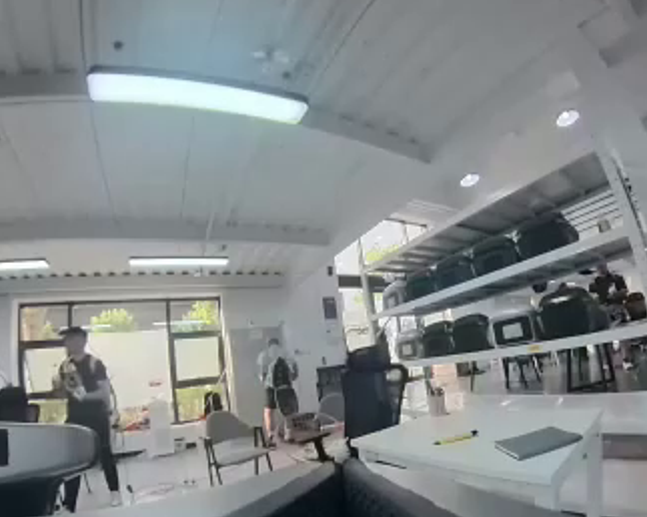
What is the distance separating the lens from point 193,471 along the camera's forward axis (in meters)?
3.226

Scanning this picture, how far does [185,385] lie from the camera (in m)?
4.916

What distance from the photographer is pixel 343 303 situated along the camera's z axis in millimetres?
6853

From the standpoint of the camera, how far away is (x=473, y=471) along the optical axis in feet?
2.116

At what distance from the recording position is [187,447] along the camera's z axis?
431.1 centimetres

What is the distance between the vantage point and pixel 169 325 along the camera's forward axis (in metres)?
5.200

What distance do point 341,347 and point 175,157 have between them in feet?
16.204

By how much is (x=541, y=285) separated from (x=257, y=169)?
8.822ft

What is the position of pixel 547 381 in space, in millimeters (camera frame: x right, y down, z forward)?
(3660, 1881, 3947)

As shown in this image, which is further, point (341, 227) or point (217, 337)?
point (217, 337)

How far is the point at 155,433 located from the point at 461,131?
5.723 meters

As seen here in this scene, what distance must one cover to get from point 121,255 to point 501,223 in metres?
4.981

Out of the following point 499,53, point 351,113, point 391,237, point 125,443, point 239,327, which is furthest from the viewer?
point 391,237

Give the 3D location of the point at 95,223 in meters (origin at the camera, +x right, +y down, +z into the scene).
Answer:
(-2.645, -0.493, 3.172)

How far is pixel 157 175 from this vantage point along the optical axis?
279.3 cm

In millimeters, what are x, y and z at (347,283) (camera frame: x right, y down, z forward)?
(561, 578, 7096)

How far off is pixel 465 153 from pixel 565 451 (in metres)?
2.590

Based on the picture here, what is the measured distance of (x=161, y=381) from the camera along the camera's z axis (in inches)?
188.23

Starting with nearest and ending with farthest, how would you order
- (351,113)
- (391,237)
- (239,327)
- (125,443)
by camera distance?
(351,113) < (125,443) < (239,327) < (391,237)

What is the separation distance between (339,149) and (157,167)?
169.7 centimetres

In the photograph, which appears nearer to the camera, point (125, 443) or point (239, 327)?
point (125, 443)

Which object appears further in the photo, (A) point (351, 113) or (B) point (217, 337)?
(B) point (217, 337)

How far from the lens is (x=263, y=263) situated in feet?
17.997
